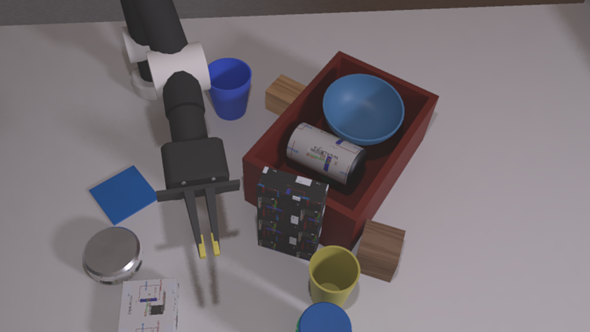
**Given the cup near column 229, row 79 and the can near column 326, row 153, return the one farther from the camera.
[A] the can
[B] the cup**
B

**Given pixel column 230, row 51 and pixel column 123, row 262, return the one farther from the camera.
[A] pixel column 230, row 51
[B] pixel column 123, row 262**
A

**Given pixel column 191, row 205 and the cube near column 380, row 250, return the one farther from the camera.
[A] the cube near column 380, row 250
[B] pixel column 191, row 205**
A

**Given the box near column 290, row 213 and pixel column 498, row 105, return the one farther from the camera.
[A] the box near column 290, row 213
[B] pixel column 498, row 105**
B

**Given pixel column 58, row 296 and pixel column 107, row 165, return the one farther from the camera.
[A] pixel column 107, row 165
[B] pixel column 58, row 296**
A

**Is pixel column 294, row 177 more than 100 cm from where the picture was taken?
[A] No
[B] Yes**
A

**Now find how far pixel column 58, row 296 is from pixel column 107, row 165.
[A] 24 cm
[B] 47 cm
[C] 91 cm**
A

